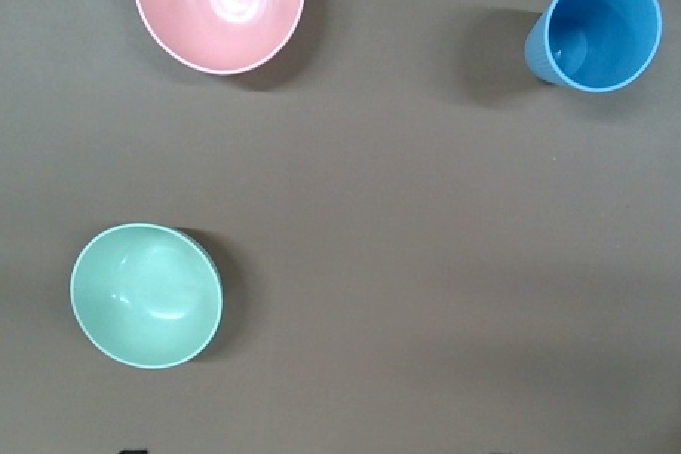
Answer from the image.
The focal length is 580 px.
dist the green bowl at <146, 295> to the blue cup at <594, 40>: 47.0 cm.
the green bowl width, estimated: 13.2 cm.
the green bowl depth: 55.7 cm.
